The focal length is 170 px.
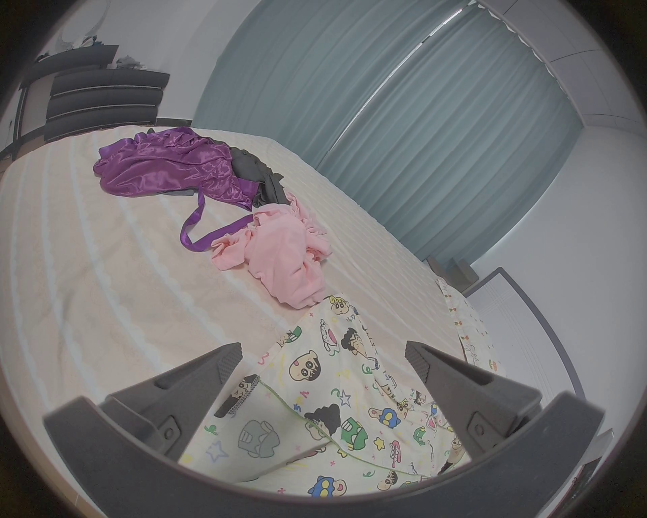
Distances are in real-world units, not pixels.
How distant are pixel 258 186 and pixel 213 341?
353 millimetres

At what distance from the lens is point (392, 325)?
1.380ft

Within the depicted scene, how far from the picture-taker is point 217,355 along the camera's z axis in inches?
2.83

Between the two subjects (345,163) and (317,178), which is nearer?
(317,178)

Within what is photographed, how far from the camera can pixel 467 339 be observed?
2.036 ft

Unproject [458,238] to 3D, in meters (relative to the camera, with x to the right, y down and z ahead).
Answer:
(1.221, -0.181, 1.314)

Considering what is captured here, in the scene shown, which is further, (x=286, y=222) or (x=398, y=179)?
(x=398, y=179)

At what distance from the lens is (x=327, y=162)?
1.342 meters

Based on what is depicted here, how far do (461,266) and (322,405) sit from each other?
1.736m

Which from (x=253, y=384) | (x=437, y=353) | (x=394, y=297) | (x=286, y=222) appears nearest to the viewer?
(x=437, y=353)

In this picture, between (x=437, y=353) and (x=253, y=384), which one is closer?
(x=437, y=353)

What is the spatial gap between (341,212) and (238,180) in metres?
0.514

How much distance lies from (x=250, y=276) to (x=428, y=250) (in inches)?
63.36

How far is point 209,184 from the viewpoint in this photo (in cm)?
32.3

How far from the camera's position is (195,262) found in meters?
0.230

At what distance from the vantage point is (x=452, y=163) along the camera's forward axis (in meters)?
1.058

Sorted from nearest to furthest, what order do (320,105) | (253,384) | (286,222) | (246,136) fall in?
(253,384), (286,222), (246,136), (320,105)

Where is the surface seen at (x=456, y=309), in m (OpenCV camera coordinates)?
(0.746, 0.279, 0.801)

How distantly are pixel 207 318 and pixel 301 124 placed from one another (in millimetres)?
1597

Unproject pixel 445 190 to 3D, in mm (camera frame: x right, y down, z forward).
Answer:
(998, -555, 1169)

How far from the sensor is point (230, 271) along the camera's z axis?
0.259m

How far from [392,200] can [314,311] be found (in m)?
1.330

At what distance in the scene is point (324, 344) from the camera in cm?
25.8
